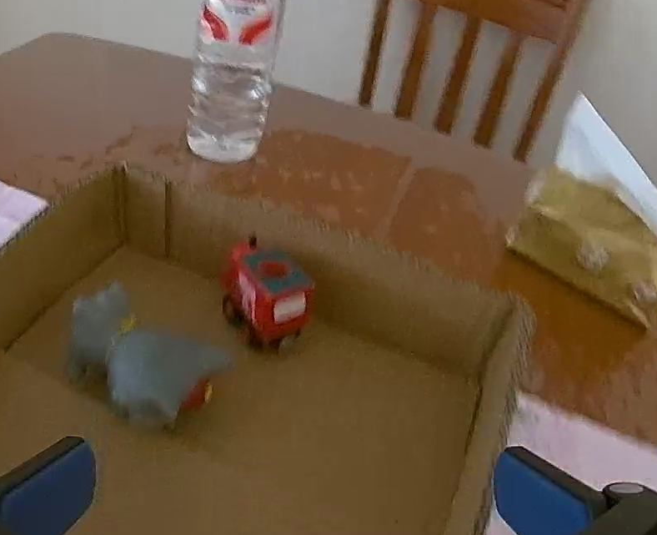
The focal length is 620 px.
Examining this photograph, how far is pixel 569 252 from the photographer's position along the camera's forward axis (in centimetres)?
43.7

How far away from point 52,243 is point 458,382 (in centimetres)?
23.8

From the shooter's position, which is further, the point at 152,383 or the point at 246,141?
the point at 246,141

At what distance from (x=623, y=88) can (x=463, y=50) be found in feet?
1.06

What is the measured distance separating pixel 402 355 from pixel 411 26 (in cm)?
92.1

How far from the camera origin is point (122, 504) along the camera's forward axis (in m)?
0.24

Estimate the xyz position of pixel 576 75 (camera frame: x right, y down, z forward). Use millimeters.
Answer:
(482, -375, 1098)

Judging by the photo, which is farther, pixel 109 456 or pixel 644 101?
pixel 644 101

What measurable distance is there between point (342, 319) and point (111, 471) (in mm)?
155

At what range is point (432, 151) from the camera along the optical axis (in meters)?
0.57

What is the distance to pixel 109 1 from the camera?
1326mm

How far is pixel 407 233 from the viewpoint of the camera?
0.47 m

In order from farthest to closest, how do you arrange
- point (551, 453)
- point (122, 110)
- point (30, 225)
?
point (122, 110) → point (551, 453) → point (30, 225)

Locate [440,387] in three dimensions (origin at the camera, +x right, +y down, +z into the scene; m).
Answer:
(0.062, 0.066, 0.336)

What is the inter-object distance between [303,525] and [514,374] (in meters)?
0.12

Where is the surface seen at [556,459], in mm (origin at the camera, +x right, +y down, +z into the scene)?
(130, 106, 322)

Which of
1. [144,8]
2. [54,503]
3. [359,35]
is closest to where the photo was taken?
[54,503]

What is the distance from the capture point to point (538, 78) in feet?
3.55

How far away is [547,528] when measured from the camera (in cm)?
10.4

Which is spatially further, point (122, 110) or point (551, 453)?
point (122, 110)

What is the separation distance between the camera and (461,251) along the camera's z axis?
0.46 metres

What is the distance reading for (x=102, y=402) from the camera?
281mm

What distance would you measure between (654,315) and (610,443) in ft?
0.51
